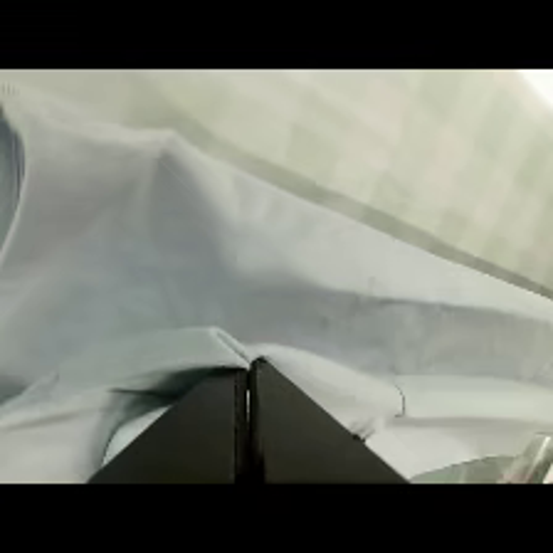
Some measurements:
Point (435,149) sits 13.1 in from the camera.
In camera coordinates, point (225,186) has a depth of 9.4 in.
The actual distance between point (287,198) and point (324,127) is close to 1.4 in.
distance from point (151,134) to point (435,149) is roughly 7.2 in
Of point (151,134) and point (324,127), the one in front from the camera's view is point (151,134).
